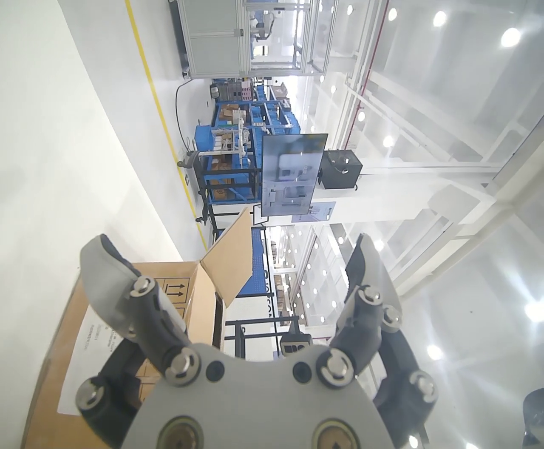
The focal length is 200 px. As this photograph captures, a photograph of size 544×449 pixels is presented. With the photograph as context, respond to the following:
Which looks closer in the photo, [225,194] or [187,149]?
[187,149]

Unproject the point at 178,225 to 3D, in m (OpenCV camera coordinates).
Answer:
(-0.950, -0.037, 2.361)

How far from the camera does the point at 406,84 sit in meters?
5.56

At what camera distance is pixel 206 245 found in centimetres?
360.5

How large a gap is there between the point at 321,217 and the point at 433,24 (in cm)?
564.2

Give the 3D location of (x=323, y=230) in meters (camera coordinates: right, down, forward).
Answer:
(2.098, 0.079, 6.731)

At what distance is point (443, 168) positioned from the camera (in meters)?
4.24

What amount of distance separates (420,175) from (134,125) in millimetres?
5043

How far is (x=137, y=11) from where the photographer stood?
4.906 feet

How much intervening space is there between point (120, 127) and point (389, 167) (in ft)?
15.07

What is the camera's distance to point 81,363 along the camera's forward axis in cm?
19.5

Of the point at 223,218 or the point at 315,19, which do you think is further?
the point at 223,218

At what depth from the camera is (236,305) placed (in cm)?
334.4

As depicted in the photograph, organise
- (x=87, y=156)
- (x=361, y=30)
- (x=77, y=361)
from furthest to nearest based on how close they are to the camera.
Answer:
(x=361, y=30)
(x=87, y=156)
(x=77, y=361)

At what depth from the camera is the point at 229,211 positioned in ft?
12.43

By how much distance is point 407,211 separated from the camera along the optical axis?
14.575 ft

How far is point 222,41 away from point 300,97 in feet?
17.33

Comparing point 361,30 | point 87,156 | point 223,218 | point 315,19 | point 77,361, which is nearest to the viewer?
point 77,361

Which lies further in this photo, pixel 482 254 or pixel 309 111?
pixel 309 111

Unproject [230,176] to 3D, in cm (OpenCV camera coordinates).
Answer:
(-46.7, -82.3, 324.4)

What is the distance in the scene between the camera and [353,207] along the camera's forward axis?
4129 millimetres

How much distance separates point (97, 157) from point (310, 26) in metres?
3.70

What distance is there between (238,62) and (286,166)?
5.219ft
